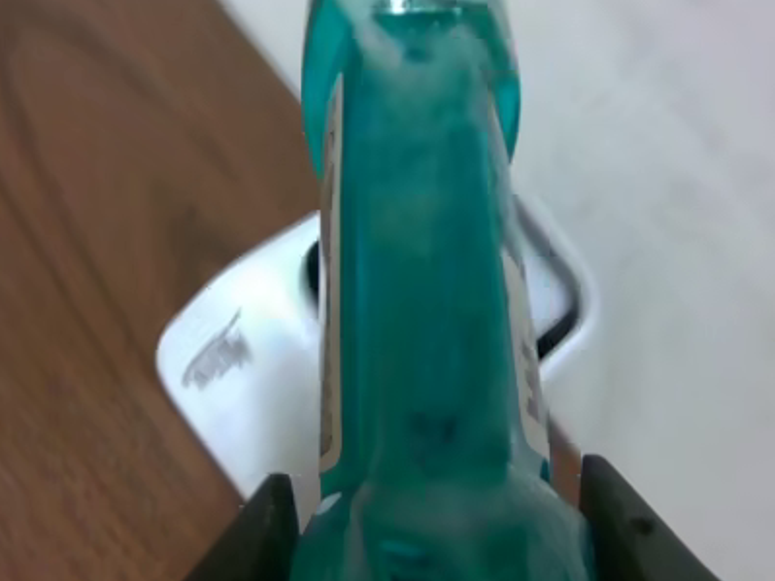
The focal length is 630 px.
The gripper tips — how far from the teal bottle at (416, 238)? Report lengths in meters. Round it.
0.04m

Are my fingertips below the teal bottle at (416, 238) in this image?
yes

